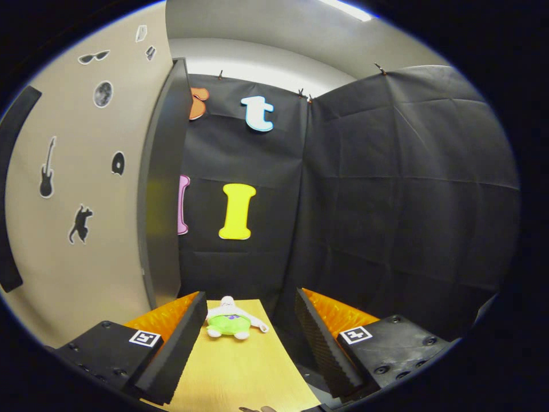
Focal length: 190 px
**What's the camera's distance to point x=230, y=196 in millimeters?**
833 millimeters

**What is the depth value of point x=259, y=330 in millimeters?**
541 millimeters

**Which one is more in the foreground, point x=265, y=77 or point x=117, y=315?**
point x=117, y=315

**How much distance separates the camera from point x=245, y=148 in millimeters?**
866 millimeters

